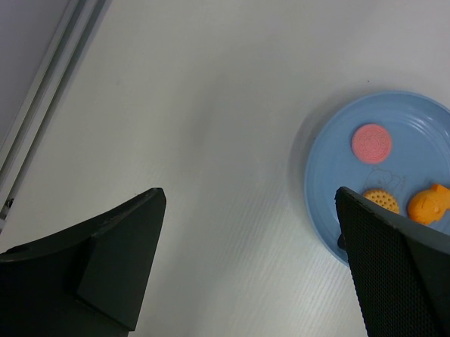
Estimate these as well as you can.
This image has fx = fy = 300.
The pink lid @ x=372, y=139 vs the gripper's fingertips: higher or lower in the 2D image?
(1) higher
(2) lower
1

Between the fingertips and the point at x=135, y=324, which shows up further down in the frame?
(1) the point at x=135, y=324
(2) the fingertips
1

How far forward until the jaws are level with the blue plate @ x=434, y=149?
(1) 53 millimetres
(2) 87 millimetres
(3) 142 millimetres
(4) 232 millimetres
3

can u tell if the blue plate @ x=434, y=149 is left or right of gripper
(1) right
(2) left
1

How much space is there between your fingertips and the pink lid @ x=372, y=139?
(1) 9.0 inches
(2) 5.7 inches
1

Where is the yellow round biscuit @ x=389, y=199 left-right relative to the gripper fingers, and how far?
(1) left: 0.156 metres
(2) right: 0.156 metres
2

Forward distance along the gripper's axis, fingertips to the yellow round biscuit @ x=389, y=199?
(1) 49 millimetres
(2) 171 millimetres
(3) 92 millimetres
3

